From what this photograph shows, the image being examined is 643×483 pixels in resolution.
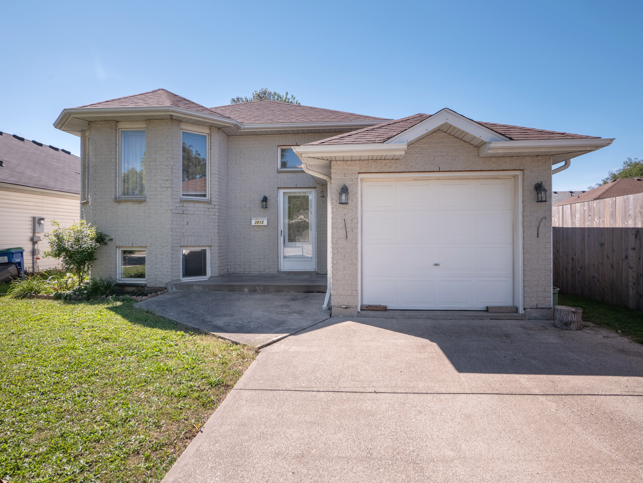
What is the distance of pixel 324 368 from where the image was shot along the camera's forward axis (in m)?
3.72

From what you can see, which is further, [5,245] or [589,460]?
[5,245]

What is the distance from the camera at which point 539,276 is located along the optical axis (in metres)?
5.56

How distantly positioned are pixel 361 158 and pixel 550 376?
411cm

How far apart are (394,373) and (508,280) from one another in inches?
138

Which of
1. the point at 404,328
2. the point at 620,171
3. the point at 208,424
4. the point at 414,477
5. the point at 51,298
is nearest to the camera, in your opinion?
the point at 414,477

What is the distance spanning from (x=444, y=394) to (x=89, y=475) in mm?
2896

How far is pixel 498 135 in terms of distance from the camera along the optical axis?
5176mm

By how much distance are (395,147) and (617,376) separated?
4035 mm

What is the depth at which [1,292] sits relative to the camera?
8.02 metres

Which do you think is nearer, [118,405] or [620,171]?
[118,405]

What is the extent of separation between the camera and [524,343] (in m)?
4.44

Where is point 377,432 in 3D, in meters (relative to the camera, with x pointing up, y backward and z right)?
(-1.52, -2.53, 0.45)

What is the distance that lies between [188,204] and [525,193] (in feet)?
24.7

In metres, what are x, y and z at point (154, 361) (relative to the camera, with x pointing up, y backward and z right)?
(-1.42, -3.77, -1.98)

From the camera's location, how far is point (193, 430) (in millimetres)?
2543

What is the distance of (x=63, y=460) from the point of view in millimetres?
2160

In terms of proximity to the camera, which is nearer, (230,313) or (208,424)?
(208,424)

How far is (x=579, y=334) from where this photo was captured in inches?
193

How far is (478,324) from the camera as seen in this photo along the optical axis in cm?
529

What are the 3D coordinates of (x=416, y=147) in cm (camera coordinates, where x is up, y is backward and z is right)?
(169, -567, 170)

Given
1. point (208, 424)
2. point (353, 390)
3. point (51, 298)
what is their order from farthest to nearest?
point (51, 298) > point (353, 390) > point (208, 424)

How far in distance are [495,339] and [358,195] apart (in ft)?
10.3
